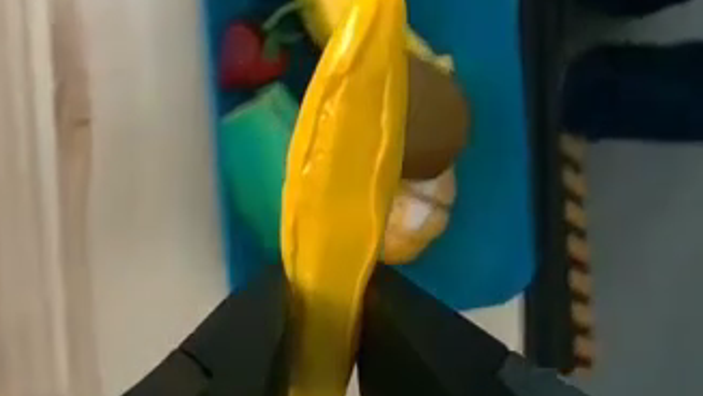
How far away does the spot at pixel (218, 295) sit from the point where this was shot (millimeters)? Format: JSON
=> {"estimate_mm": 328}
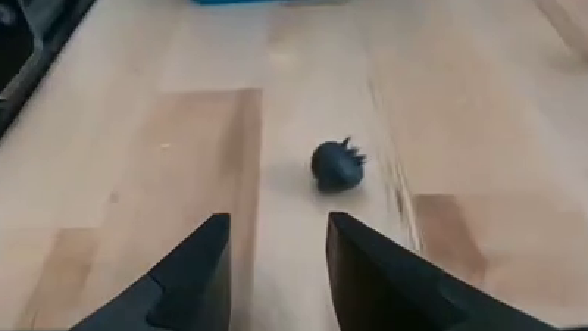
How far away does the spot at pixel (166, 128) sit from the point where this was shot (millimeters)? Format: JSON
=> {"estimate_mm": 166}
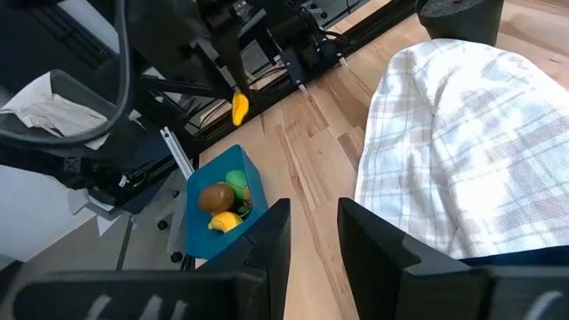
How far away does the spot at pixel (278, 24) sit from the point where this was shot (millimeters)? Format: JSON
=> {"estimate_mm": 591}
